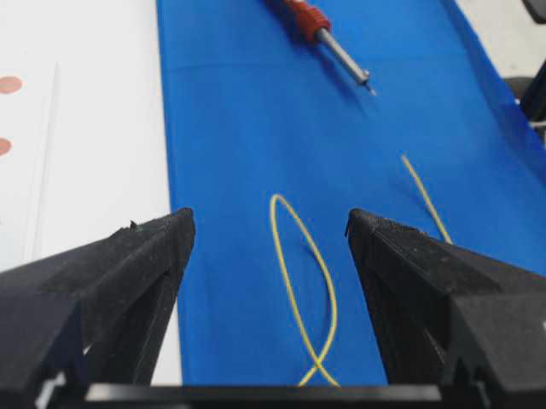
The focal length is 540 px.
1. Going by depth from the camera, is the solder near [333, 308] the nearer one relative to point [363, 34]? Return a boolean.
true
